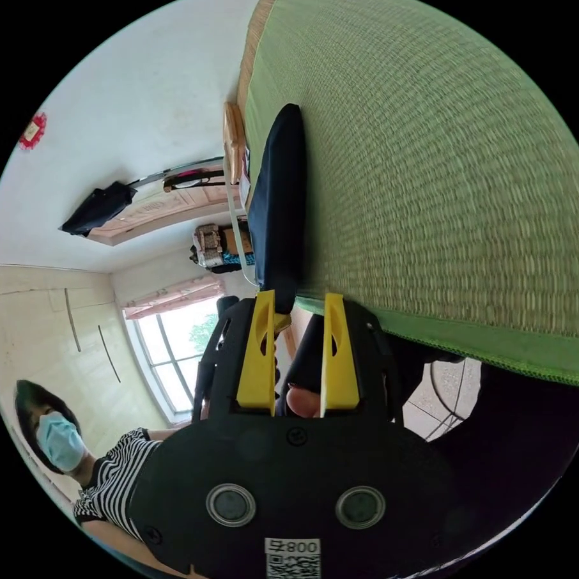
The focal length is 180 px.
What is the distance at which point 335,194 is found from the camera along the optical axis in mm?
269

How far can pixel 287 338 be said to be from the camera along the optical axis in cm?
496.8

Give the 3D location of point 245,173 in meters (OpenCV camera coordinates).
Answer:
(-0.315, -0.806, 1.089)

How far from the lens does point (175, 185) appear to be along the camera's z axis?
1.679 metres

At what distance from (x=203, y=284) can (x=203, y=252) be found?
1354mm

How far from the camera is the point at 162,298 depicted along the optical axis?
13.978 feet

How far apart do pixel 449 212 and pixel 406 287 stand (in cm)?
9.0

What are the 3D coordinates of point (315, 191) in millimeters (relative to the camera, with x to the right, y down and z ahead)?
(50, -198, 330)

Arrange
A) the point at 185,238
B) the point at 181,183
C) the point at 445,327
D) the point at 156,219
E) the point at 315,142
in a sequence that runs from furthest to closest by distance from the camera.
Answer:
the point at 185,238 > the point at 156,219 > the point at 181,183 > the point at 315,142 > the point at 445,327

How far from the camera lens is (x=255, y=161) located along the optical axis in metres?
0.810

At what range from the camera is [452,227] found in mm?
106

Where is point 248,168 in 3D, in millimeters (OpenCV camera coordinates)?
(-278, -797, 1022)

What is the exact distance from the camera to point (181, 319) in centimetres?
470.0

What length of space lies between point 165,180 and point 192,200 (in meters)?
0.977

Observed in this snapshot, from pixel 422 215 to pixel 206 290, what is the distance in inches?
198.40

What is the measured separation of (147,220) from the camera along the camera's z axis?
8.592 feet

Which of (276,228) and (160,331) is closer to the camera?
(276,228)

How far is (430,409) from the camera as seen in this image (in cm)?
88.6

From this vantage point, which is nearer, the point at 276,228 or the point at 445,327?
the point at 445,327

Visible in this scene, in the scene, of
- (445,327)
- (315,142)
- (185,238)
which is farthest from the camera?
(185,238)

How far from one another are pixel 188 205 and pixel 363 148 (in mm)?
3361

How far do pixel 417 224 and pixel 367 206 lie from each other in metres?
0.080

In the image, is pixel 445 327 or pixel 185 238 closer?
pixel 445 327
